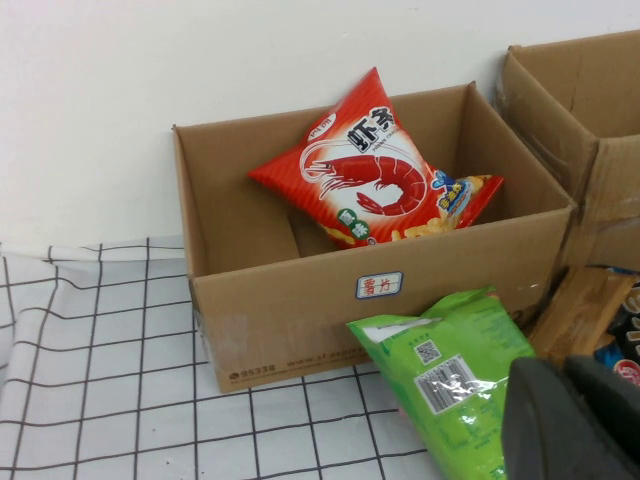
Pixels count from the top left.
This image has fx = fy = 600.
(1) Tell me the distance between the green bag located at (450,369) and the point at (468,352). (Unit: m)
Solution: Just about 0.019 metres.
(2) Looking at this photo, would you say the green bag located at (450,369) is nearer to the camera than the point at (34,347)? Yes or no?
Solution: Yes.
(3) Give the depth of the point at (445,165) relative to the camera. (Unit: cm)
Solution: Roughly 69.6 centimetres.
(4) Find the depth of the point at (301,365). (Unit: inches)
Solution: 21.2 inches from the camera.
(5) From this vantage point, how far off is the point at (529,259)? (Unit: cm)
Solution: Close to 50.4 centimetres.
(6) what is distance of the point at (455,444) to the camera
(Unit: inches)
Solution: The point at (455,444) sits about 16.7 inches away.
